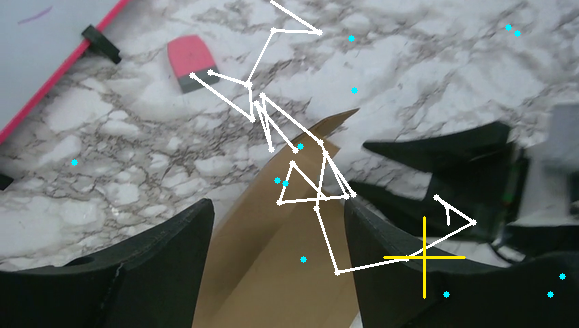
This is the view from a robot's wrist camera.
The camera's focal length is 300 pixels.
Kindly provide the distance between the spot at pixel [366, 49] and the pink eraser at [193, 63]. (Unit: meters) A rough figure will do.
approximately 0.22 m

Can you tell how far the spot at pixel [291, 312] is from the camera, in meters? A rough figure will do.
approximately 0.33 m

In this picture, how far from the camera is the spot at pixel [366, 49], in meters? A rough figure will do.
approximately 0.39 m

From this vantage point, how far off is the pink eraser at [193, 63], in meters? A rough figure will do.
approximately 0.31 m

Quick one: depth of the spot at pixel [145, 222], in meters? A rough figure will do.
approximately 0.30 m

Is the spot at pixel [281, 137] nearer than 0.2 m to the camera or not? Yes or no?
no

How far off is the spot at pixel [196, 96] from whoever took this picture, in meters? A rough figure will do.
approximately 0.33 m

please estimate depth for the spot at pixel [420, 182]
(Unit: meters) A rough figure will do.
approximately 0.39 m

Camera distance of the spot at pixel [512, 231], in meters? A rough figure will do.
approximately 0.22 m

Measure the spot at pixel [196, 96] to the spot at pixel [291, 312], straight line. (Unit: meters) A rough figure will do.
approximately 0.26 m

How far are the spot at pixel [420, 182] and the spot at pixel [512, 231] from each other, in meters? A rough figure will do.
approximately 0.17 m

